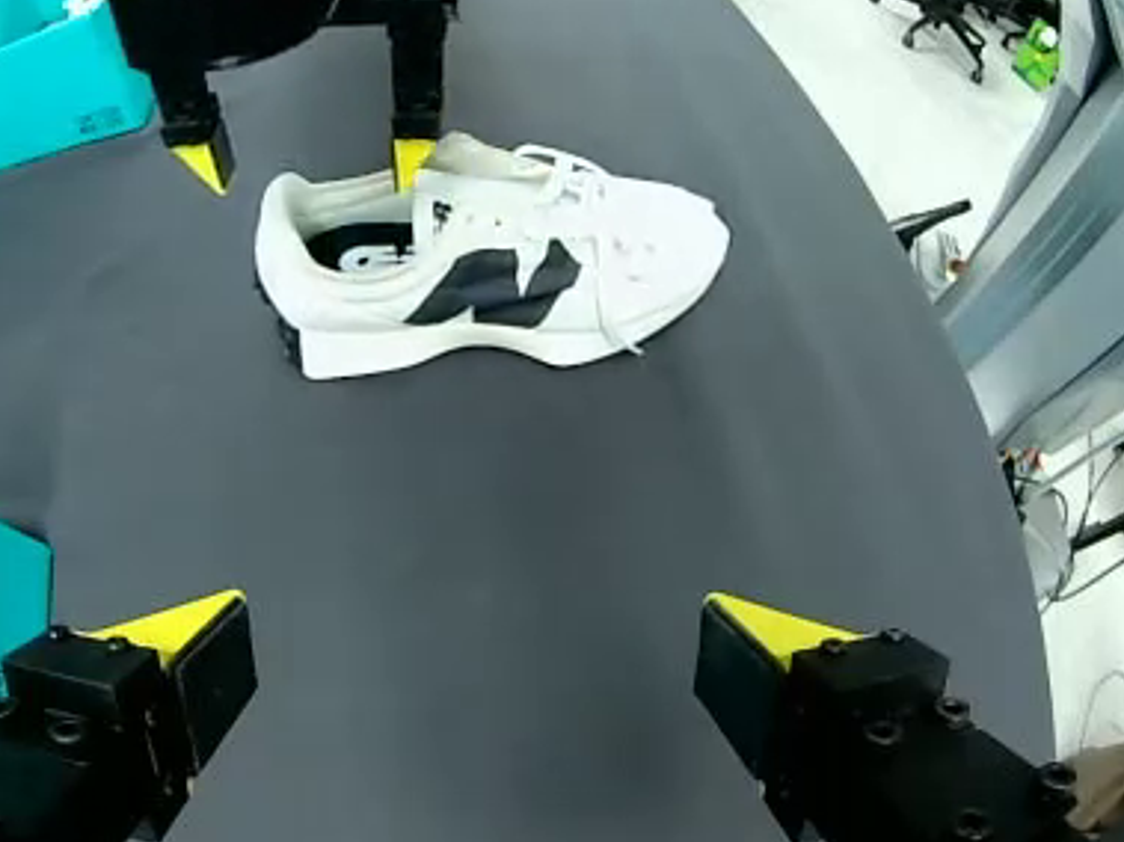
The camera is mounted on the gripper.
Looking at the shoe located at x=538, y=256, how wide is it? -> Roughly 11.8 cm
